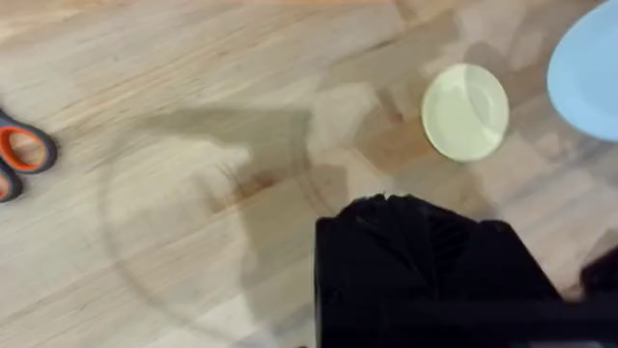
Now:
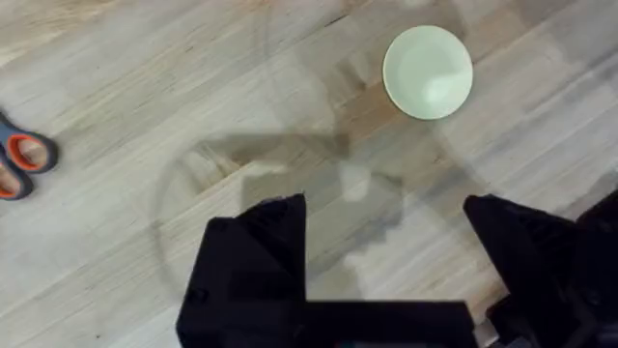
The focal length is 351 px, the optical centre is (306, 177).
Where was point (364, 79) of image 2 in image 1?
[402, 111]
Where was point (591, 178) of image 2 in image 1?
[597, 234]
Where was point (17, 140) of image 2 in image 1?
[9, 133]
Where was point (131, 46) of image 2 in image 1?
[158, 40]
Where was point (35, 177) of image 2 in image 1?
[26, 178]
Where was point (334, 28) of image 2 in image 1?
[380, 52]
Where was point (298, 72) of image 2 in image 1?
[337, 95]
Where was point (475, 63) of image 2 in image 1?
[510, 108]
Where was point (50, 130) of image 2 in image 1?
[51, 124]
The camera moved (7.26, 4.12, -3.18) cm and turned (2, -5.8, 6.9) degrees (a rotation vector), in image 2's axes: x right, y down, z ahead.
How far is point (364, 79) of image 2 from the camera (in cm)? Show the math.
Match in image 1: (402, 111)
Lens distortion: small
Without the rotation = (402, 111) rotated by (-2, 5.8, -6.9) degrees = (432, 108)
Parallax in x = 432 - 364 = 68 px
Pixels from centre = 432 - 306 = 126 px
Depth = (focal length * move right - pixels from centre * move ahead) / parallax = (351 * 7.26 - 126 * (-3.18)) / 68 = (2548.26 - (-400.68)) / 68 = 2948.94 / 68 = 43.4 cm
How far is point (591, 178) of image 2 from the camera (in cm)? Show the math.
Match in image 1: (597, 234)
Lens distortion: small
Without the rotation = (597, 234) rotated by (-2, 5.8, -6.9) degrees = (671, 211)
Parallax in x = 671 - 591 = 80 px
Pixels from centre = 671 - 306 = 365 px
Depth = (focal length * move right - pixels from centre * move ahead) / parallax = (351 * 7.26 - 365 * (-3.18)) / 80 = (2548.26 - (-1160.7)) / 80 = 3708.96 / 80 = 46.4 cm
